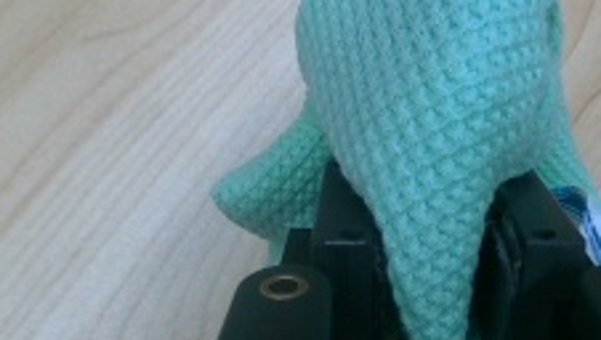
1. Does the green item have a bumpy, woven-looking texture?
Yes, it has a bumpy, woven-looking texture.
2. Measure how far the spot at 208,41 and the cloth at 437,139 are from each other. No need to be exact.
11 centimeters
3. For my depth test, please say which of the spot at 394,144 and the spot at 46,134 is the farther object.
The spot at 46,134
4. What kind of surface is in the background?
It's a pale surface with a wood-grain look.
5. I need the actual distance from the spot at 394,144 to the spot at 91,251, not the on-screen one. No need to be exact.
11 centimeters
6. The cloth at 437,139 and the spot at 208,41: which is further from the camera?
The spot at 208,41
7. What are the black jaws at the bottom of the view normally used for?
gripping and holding objects
